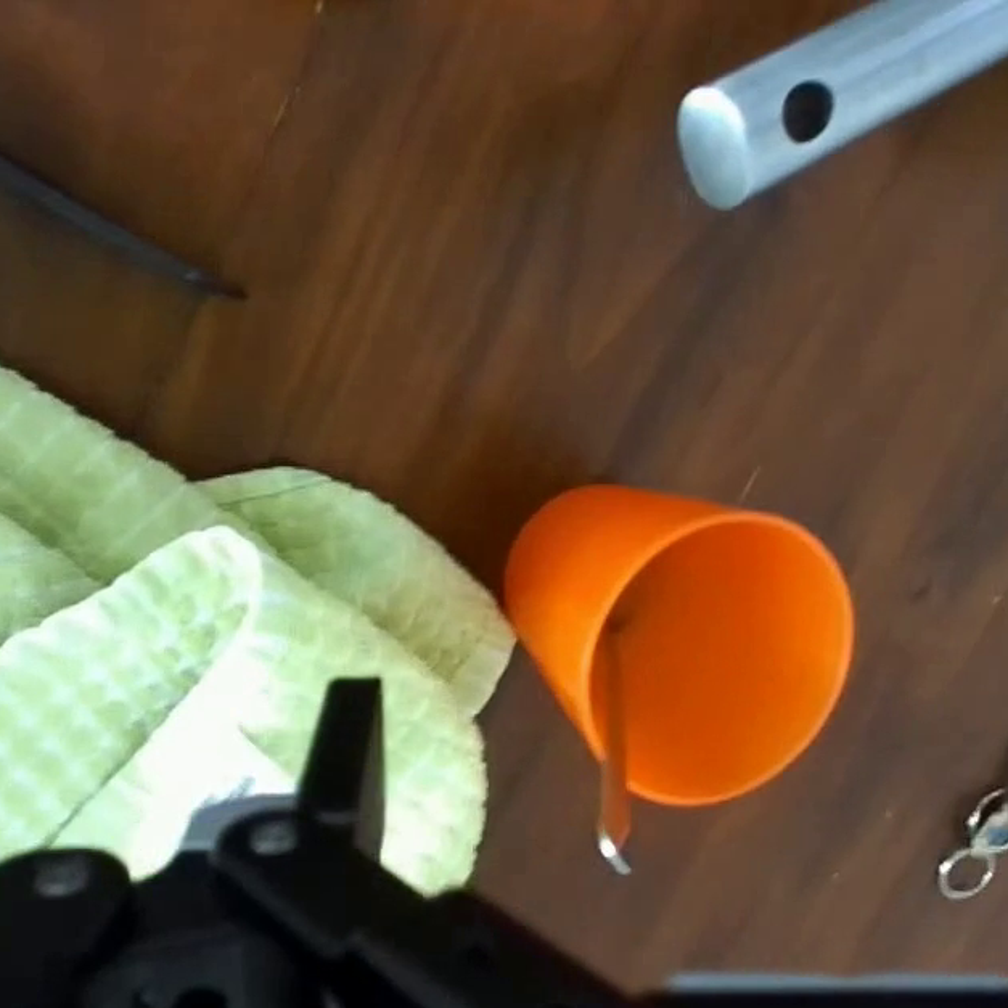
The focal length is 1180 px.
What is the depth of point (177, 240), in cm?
29.6
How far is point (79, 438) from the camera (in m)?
0.281
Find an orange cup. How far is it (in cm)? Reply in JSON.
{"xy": [706, 581], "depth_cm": 33.4}
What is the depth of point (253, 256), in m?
0.303
